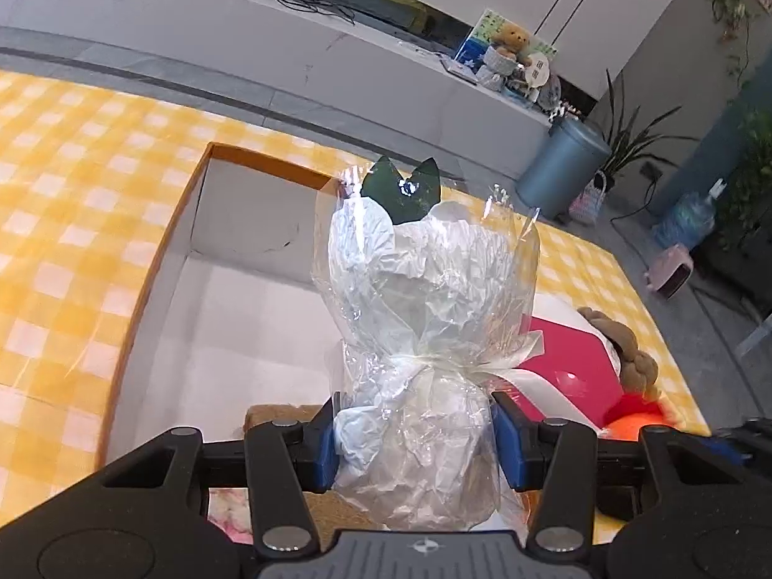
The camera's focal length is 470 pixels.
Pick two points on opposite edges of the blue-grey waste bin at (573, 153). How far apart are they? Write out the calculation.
True size ≈ 23.8 cm
Edges: (540, 149), (587, 184)
Size in the image = √((587 - 540)² + (184 - 149)²) = 59 px
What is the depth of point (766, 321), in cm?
296.2
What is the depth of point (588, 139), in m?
1.674
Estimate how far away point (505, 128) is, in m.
1.805
